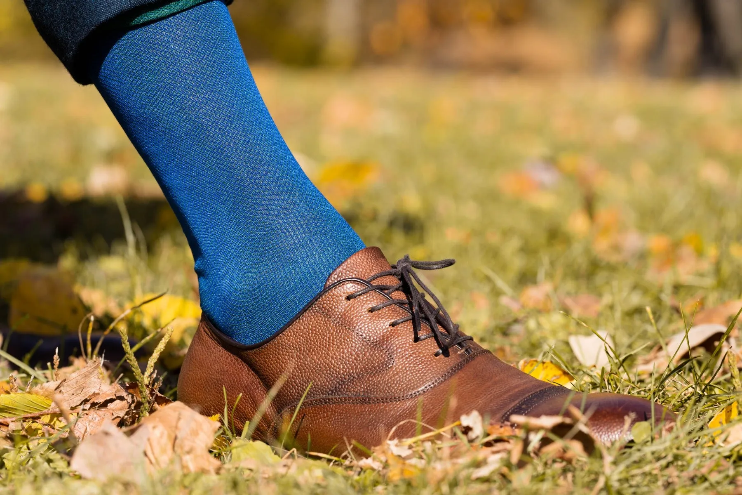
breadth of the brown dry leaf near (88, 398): 2.3 inches
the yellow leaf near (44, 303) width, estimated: 2.3 inches
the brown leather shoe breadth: 4.5 inches
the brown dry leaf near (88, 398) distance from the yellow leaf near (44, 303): 8.0 inches
